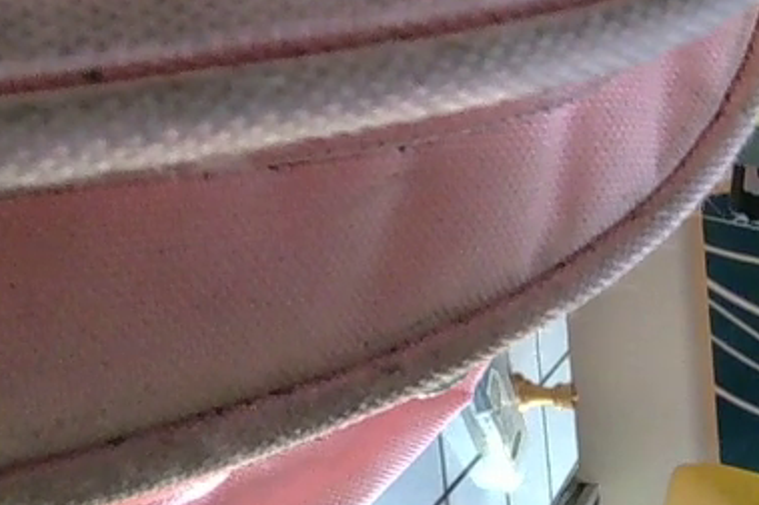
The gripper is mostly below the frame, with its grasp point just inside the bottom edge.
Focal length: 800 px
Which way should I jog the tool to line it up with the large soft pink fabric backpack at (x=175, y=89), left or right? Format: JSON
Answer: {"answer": "left"}
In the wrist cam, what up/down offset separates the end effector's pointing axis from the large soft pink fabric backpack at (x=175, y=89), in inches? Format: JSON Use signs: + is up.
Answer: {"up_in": 2.2}
